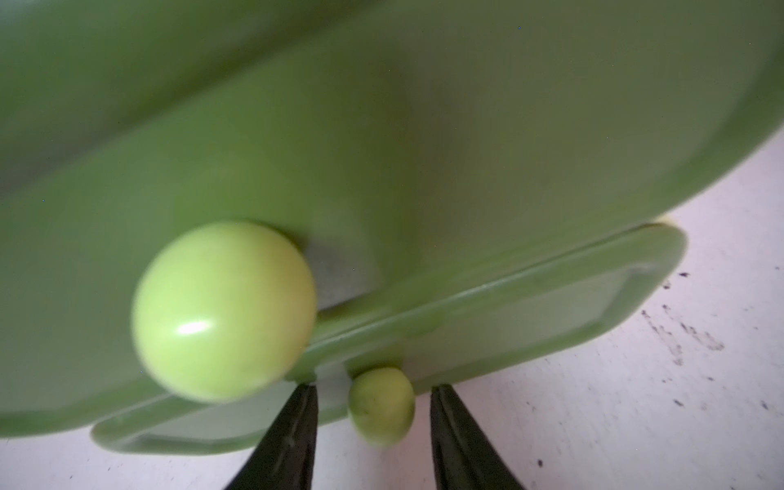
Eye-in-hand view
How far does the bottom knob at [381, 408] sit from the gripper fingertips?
Around 6 mm, I'd say.
